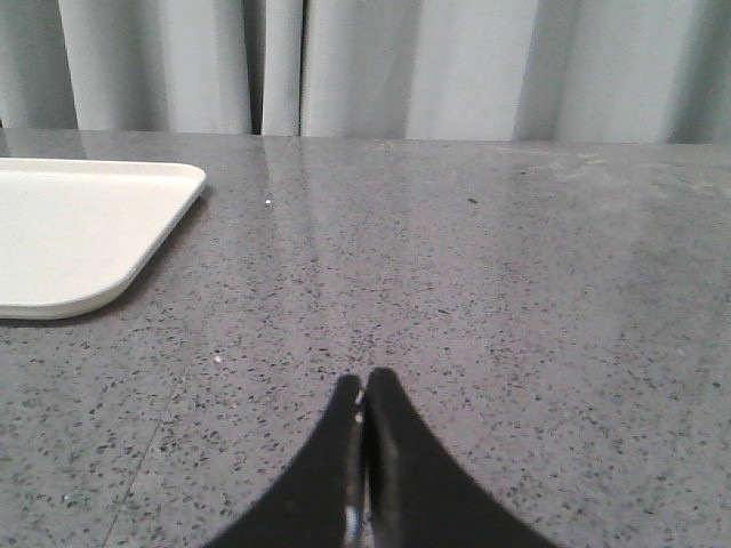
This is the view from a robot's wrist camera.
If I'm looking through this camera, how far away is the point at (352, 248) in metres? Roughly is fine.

Close to 0.36m.

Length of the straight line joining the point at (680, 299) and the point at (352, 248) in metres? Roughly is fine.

0.19m or so.

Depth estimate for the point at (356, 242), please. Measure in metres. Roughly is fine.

Looks like 0.37m.

